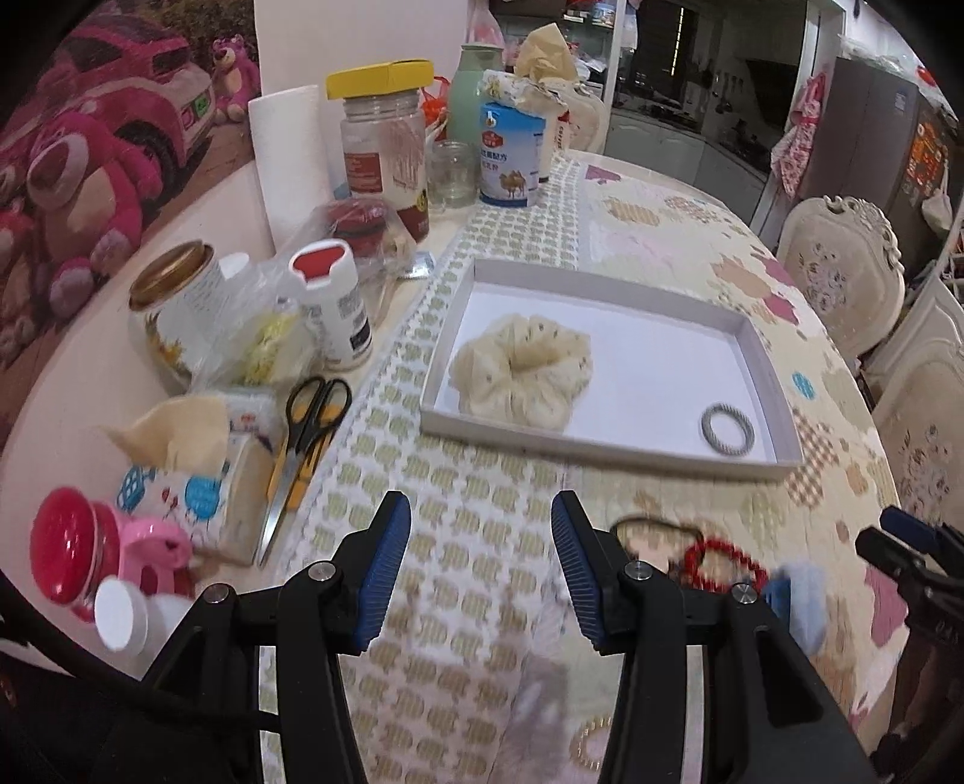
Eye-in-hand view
Query: Suppose the photo fades out column by column, beginning on the left. Is the shallow white cardboard tray at 670,355 gone before the middle of the picture?
Result: No.
Query: If you were aiming the camera, would you swing it right or left to put the shallow white cardboard tray at 670,355 dead centre?
Result: Right.
